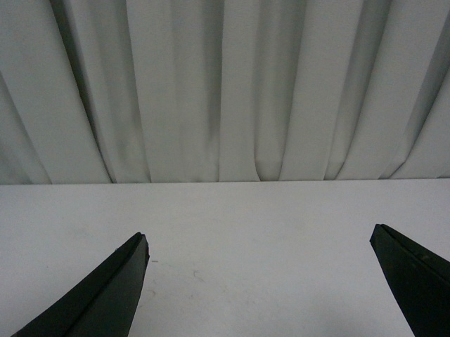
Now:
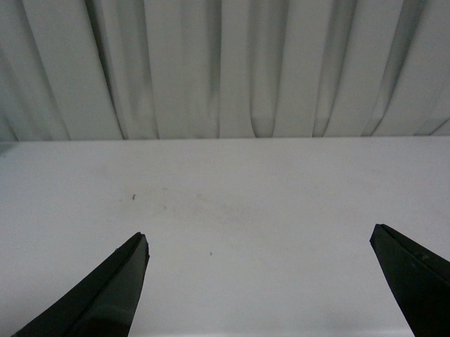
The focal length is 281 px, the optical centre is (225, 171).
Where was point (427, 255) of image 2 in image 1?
on the gripper
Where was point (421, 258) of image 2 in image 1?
on the gripper
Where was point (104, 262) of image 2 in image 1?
on the gripper
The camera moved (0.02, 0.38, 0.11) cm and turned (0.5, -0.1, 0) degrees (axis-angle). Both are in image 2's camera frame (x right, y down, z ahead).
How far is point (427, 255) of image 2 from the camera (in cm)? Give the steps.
Same point in image 1: it moves with the camera, so can't triangulate
Depth by eye: about 7.8 cm
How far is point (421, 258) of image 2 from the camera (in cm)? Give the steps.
Same point in image 1: it moves with the camera, so can't triangulate
Depth by eye: about 7.7 cm
